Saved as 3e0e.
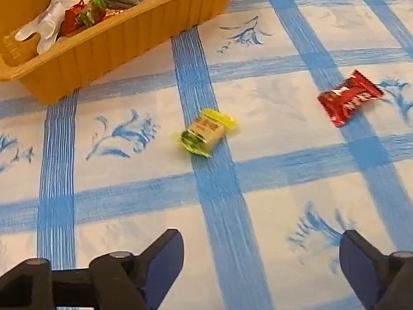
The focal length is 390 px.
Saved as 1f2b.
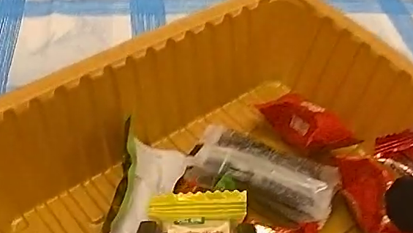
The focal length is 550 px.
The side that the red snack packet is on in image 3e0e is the right.
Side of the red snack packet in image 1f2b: right.
